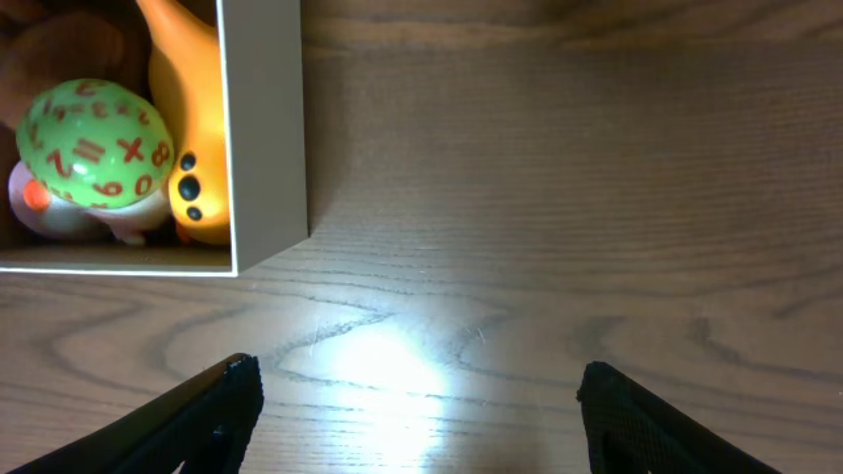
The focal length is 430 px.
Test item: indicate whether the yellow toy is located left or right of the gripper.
left
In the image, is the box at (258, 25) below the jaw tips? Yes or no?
No.
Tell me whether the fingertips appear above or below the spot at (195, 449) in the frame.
Above.
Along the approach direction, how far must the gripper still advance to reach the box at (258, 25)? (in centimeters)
17.7
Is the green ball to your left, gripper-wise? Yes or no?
Yes.
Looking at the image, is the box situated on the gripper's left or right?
left
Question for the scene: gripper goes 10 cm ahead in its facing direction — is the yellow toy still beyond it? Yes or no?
Yes.
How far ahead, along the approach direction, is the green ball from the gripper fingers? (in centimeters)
12.5
